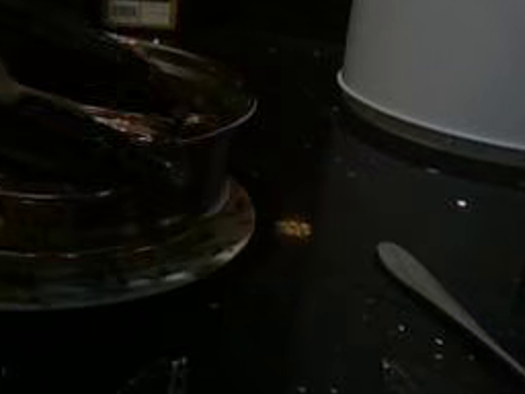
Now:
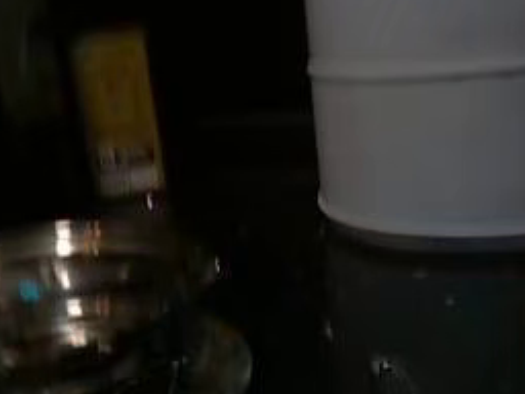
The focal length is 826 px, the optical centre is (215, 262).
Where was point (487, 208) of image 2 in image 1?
[515, 118]
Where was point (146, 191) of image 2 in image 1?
[154, 28]
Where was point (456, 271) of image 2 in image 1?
[470, 176]
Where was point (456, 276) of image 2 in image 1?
[469, 180]
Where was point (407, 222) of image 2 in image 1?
[429, 115]
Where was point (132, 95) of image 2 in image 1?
out of view
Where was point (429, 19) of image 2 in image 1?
out of view
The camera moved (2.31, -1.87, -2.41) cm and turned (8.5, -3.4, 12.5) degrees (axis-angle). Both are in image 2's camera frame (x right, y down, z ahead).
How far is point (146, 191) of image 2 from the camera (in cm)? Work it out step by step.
In image 1: (154, 28)
Lens distortion: small
With the camera's turn undone = (154, 28) rotated by (-8.5, 3.4, -12.5) degrees = (169, 168)
Shift in x = 169 - 146 = 23 px
Pixels from centre = 169 - 215 = -46 px
Depth = (focal length * move right - pixels from centre * move ahead) / shift = (826 * 2.31 - (-46) * (-2.41)) / 23 = (1908.06 - 110.86) / 23 = 1797.2 / 23 = 78.1 cm
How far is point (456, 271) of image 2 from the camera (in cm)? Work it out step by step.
In image 1: (470, 176)
Lens distortion: small
With the camera's turn undone = (470, 176) rotated by (-8.5, 3.4, -12.5) degrees = (510, 238)
Shift in x = 510 - 456 = 54 px
Pixels from centre = 510 - 215 = 295 px
Depth = (focal length * move right - pixels from centre * move ahead) / shift = (826 * 2.31 - 295 * (-2.41)) / 54 = (1908.06 - (-710.95)) / 54 = 2619.01 / 54 = 48.5 cm
